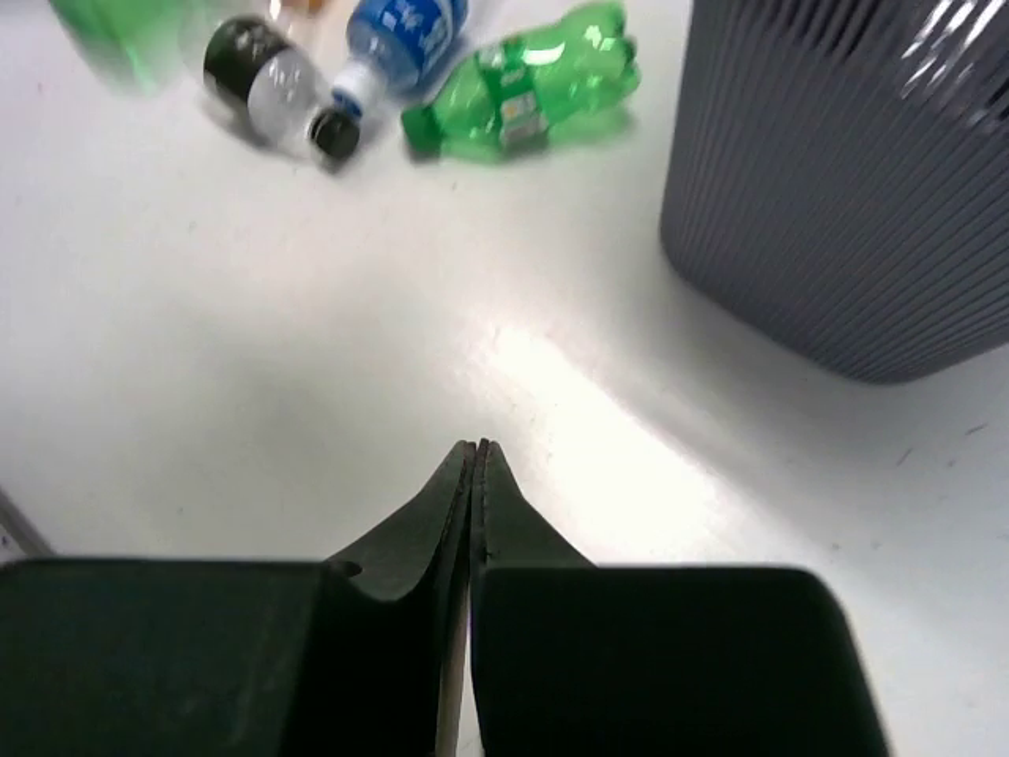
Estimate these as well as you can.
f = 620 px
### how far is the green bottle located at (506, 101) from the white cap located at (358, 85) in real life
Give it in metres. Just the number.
0.102

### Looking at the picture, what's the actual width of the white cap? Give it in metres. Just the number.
0.034

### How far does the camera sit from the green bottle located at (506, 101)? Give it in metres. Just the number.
0.396

